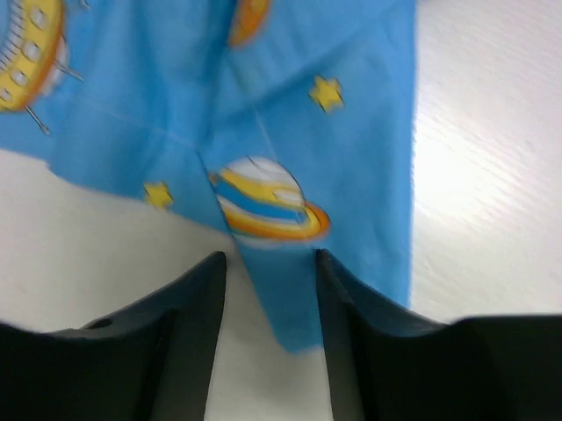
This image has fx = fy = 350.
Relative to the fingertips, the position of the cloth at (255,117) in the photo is higher.
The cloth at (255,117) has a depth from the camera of 5.5 inches.
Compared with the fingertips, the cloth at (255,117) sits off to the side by 0.2 inches left.
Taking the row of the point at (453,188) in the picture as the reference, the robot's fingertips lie below it.
